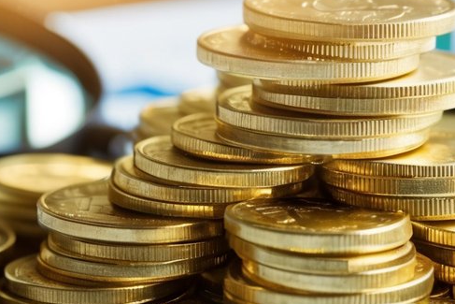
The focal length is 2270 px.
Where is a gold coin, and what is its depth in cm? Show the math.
Pixel: (291, 63)
Endpoints: (196, 48), (415, 68)
Size in the image = √((415 - 196)² + (68 - 48)²) = 220 px
True size ≈ 2.9 cm
Depth = focal length · true size / size in the image = 2270 · 2.9 / 220 = 29.9 cm
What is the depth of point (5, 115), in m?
0.406
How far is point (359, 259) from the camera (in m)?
0.283
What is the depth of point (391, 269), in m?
0.283
